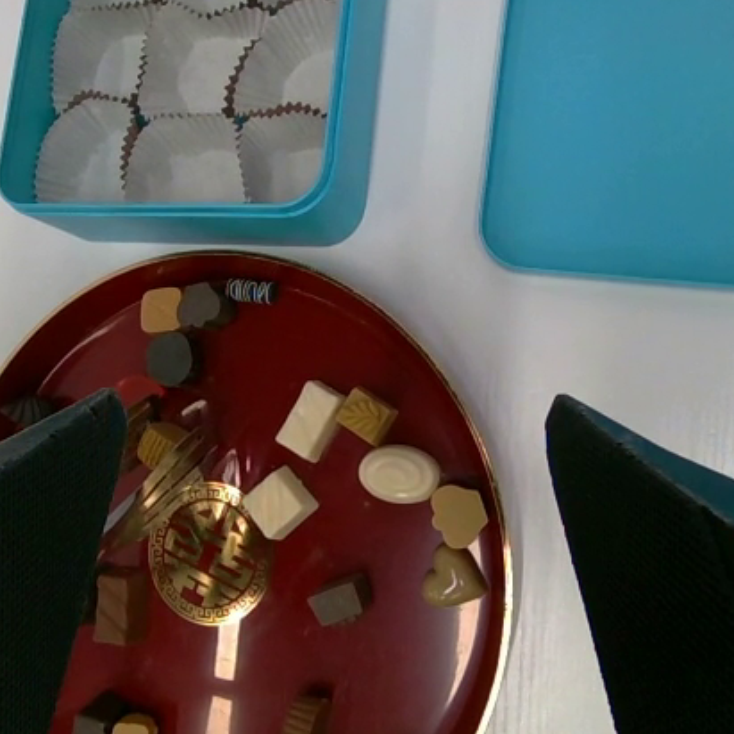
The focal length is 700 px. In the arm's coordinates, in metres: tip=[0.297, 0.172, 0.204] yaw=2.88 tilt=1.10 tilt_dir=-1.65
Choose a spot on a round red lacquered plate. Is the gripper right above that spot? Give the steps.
Round red lacquered plate: at (408, 674)
Where the gripper would land: (463, 443)
Offset right in the picture ≈ -0.030 m
Offset up in the picture ≈ -0.102 m
Picture right, in the arm's axes = (cos(yaw), sin(yaw)) = (cos(2.88), sin(2.88)) = (-0.966, 0.259)
Picture up, in the arm's axes = (-sin(yaw), cos(yaw)) = (-0.259, -0.966)
Move = offset right × picture right + offset up × picture up = -0.030 × (-0.966, 0.259) + (-0.102) × (-0.259, -0.966) = (0.055, 0.091) m
New position = tip + move = (0.297, 0.172) + (0.055, 0.091) = (0.352, 0.263) m
Length of the move = √(0.055² + 0.091²) = 0.106 m
Lined up (within 0.02 m)? 0.106 ≥ 0.02, so no
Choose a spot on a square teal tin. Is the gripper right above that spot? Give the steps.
Square teal tin: at (325, 215)
Where the gripper would land: (463, 443)
Offset right in the picture ≈ -0.057 m
Offset up in the picture ≈ 0.103 m
Picture right, in the arm's axes = (cos(yaw), sin(yaw)) = (cos(2.88), sin(2.88)) = (-0.966, 0.259)
Picture up, in the arm's axes = (-sin(yaw), cos(yaw)) = (-0.259, -0.966)
Move = offset right × picture right + offset up × picture up = -0.057 × (-0.966, 0.259) + 0.103 × (-0.259, -0.966) = (0.028, -0.114) m
New position = tip + move = (0.297, 0.172) + (0.028, -0.114) = (0.325, 0.058) m
Length of the move = √(0.028² + (-0.114)²) = 0.117 m
Lined up (within 0.02 m)? 0.117 ≥ 0.02, so no
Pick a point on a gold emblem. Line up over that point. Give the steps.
Gold emblem: at (209, 558)
Where the gripper would land: (463, 443)
Offset right in the picture ≈ -0.130 m
Offset up in the picture ≈ -0.056 m
Picture right, in the arm's axes = (cos(yaw), sin(yaw)) = (cos(2.88), sin(2.88)) = (-0.966, 0.259)
Picture up, in the arm's axes = (-sin(yaw), cos(yaw)) = (-0.259, -0.966)
Move = offset right × picture right + offset up × picture up = -0.130 × (-0.966, 0.259) + (-0.056) × (-0.259, -0.966) = (0.140, 0.020) m
New position = tip + move = (0.297, 0.172) + (0.140, 0.020) = (0.437, 0.192) m
Length of the move = √(0.140² + 0.020²) = 0.141 m
Already lined up (within 0.02 m)? 0.141 ≥ 0.02, so no
